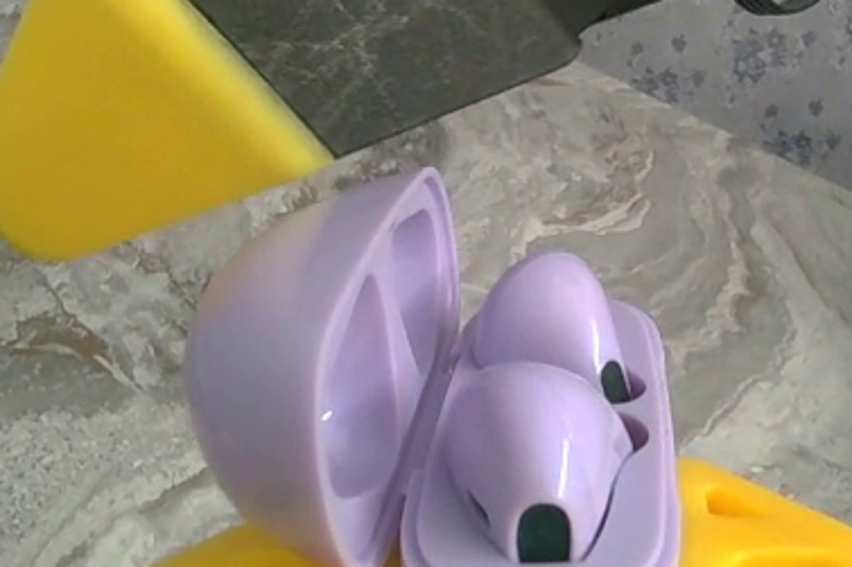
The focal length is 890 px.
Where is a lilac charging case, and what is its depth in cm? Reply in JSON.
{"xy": [371, 468], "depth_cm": 6.7}
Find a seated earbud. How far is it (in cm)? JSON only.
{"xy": [538, 450], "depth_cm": 6.1}
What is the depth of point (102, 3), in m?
0.08
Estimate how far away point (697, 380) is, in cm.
41.6
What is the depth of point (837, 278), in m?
0.53
